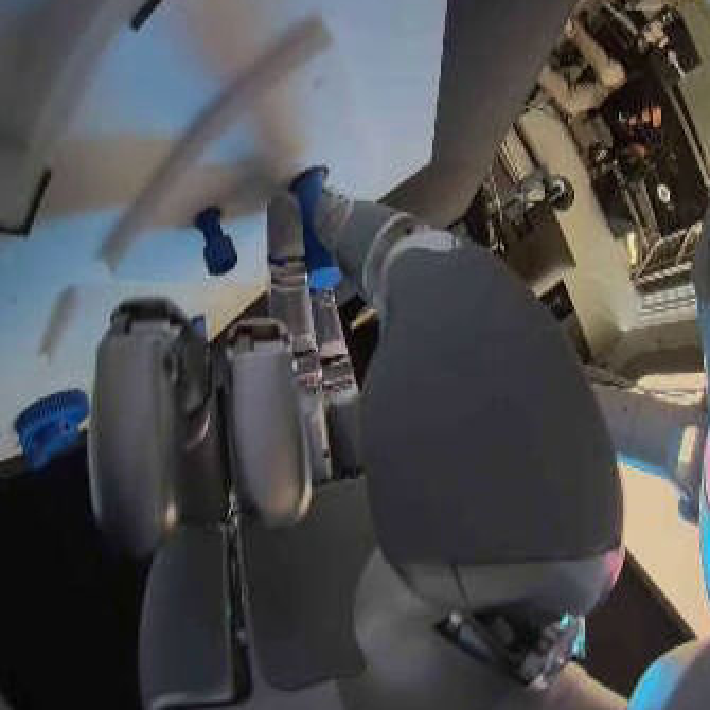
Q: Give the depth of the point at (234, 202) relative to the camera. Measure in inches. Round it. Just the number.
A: 4
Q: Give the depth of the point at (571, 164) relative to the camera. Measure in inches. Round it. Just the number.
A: 85
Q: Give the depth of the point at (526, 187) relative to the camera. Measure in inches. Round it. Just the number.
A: 47
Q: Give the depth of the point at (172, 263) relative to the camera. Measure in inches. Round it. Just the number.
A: 5
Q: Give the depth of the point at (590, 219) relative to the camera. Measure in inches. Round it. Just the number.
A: 88
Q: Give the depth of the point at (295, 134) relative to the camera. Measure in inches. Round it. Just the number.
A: 4
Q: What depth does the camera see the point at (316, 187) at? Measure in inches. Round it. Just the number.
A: 5
